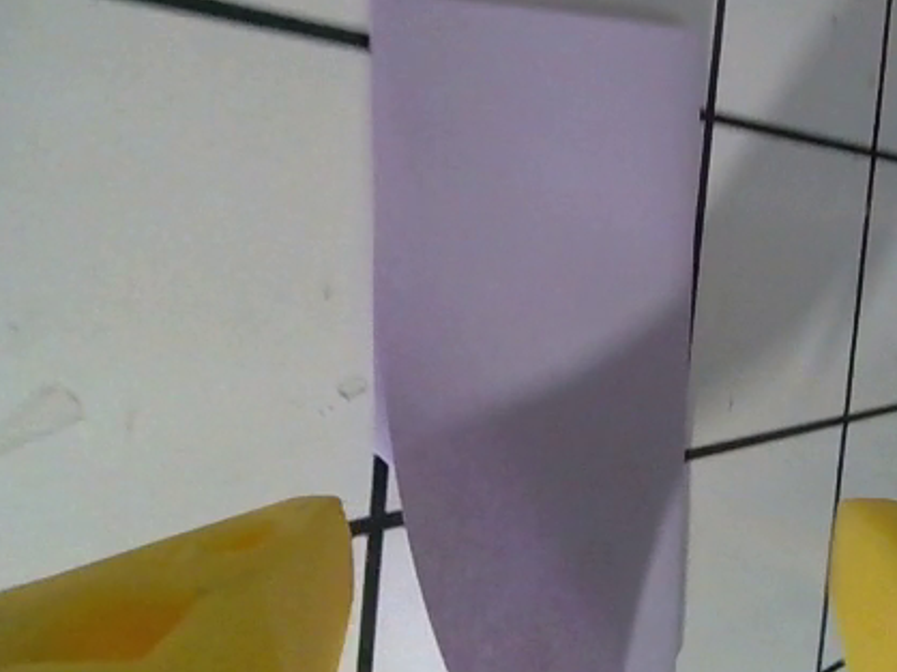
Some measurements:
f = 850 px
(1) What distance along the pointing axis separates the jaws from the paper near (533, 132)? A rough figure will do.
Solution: 5 in.
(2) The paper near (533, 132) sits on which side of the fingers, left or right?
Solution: Left.
